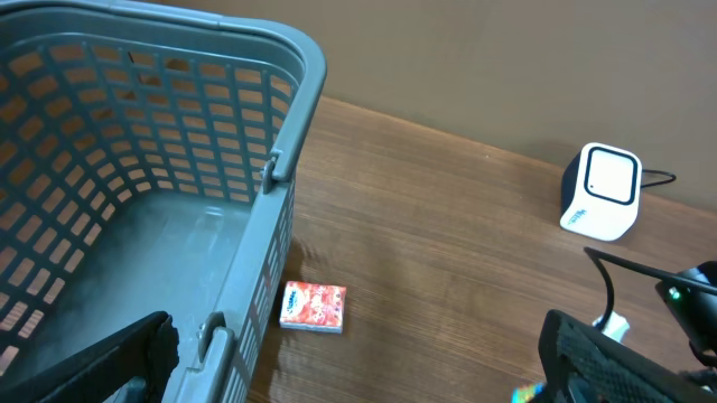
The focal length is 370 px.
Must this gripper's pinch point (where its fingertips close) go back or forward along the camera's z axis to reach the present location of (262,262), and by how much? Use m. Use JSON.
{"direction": "forward", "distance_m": 0.098}

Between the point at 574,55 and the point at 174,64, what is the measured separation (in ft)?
1.73

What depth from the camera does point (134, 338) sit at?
0.08 metres

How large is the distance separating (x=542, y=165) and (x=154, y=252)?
62.8 cm

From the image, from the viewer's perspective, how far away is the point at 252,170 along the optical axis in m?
0.44

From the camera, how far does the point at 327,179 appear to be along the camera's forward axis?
1.912ft

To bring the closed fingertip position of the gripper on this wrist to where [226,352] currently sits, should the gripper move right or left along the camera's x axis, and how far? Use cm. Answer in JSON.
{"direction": "left", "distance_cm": 5.7}

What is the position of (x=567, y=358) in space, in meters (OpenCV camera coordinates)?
(0.048, 0.036, 0.083)

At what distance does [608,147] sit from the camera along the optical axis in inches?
21.78

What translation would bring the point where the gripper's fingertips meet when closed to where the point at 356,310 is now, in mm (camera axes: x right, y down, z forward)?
(-2, 103, 363)

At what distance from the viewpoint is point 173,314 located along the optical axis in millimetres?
413

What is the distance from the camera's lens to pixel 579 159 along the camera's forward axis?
551 millimetres

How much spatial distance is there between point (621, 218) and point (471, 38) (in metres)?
0.34

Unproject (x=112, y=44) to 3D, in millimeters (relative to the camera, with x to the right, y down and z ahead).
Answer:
(-232, -149, 338)

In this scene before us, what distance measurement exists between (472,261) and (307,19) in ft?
1.56

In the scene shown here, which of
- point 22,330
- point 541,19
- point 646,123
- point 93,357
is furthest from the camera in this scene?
point 646,123

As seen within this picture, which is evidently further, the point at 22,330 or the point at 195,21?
the point at 22,330

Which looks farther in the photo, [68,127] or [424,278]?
[424,278]

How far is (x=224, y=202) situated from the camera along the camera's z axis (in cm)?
48.6

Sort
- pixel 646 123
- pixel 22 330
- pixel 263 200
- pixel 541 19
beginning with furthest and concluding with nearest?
pixel 646 123 > pixel 541 19 > pixel 22 330 > pixel 263 200

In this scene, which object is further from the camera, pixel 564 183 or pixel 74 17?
pixel 564 183

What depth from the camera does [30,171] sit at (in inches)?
13.73

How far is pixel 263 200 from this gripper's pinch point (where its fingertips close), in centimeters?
13.7

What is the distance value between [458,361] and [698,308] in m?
0.23

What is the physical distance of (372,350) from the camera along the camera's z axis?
0.43 m

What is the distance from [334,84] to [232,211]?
1.106 feet

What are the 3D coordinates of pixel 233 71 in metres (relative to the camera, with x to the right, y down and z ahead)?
(-0.117, -0.123, 0.338)
